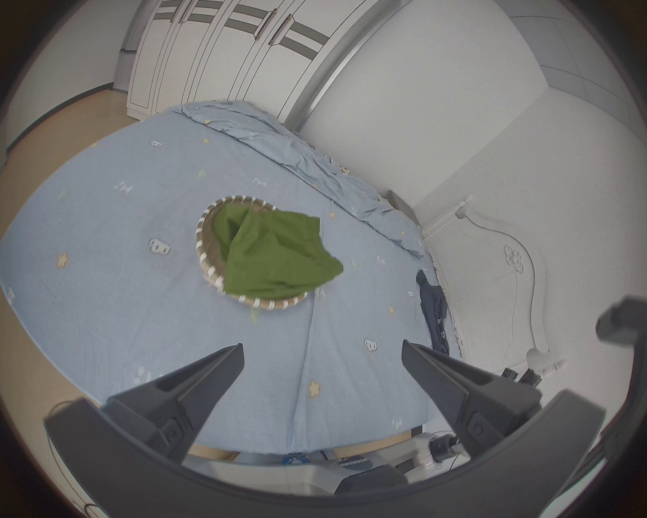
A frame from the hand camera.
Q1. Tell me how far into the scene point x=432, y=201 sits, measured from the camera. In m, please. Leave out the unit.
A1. 1.698

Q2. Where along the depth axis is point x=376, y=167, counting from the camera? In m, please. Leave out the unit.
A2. 1.641

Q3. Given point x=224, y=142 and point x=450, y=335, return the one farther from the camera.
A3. point x=450, y=335

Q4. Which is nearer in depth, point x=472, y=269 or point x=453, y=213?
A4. point x=472, y=269

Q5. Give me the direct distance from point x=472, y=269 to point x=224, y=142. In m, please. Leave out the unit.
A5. 1.643

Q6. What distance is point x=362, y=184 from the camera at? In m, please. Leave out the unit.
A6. 1.022

